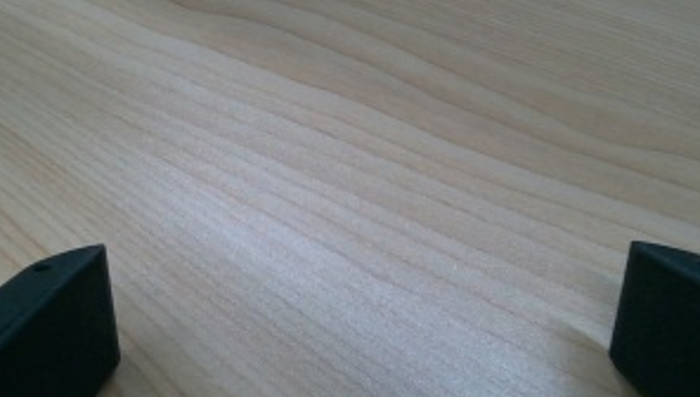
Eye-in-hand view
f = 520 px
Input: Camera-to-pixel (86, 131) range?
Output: About 5.8 inches from the camera.
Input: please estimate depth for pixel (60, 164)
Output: 5.5 inches, roughly.
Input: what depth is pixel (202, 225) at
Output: Somewhere near 5.1 inches.
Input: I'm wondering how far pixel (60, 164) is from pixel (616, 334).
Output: The distance is about 5.7 inches.
